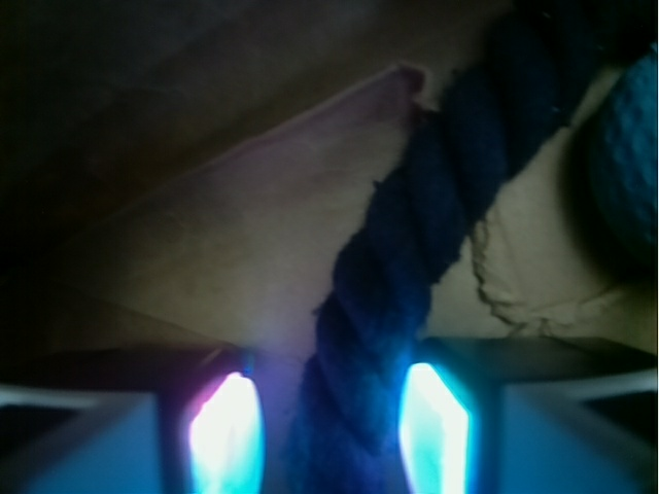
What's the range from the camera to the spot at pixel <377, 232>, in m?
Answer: The range from the camera to the spot at pixel <377, 232> is 0.061 meters.
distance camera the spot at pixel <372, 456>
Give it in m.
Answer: The spot at pixel <372, 456> lies at roughly 0.065 meters from the camera.
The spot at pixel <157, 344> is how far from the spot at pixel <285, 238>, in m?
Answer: Taking depth into account, the spot at pixel <285, 238> and the spot at pixel <157, 344> are 0.034 meters apart.
